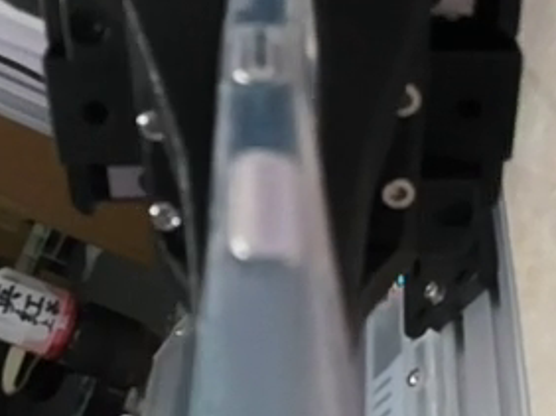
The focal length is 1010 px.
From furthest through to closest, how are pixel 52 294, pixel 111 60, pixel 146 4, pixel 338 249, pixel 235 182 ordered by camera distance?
1. pixel 52 294
2. pixel 111 60
3. pixel 146 4
4. pixel 338 249
5. pixel 235 182

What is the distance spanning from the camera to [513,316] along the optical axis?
0.48 metres

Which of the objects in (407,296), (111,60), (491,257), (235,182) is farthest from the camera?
(407,296)

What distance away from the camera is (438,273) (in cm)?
53.8

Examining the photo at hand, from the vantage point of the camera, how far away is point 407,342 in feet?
1.82

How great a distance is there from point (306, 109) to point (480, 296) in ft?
1.36

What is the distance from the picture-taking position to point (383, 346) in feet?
1.90

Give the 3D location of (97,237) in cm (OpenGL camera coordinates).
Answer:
(-32.9, -5.3, -181.6)

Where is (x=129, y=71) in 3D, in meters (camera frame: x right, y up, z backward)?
(-0.031, 0.028, -0.205)

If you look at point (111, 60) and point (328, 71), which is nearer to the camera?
point (328, 71)

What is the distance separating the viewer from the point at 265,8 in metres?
0.14

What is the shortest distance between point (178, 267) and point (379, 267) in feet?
0.13

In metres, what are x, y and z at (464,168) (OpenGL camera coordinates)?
(0.040, 0.009, -0.217)

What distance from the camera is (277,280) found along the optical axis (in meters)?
0.08

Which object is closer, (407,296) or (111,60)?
(111,60)

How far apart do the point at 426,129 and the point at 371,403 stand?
369mm

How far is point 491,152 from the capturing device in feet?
0.71

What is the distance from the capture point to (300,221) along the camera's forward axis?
0.09 m

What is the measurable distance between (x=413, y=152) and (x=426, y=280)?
1.178 ft

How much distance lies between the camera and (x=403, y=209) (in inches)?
7.80

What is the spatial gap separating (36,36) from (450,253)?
627mm

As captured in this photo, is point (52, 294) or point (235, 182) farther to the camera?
point (52, 294)

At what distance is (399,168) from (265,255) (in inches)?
4.50
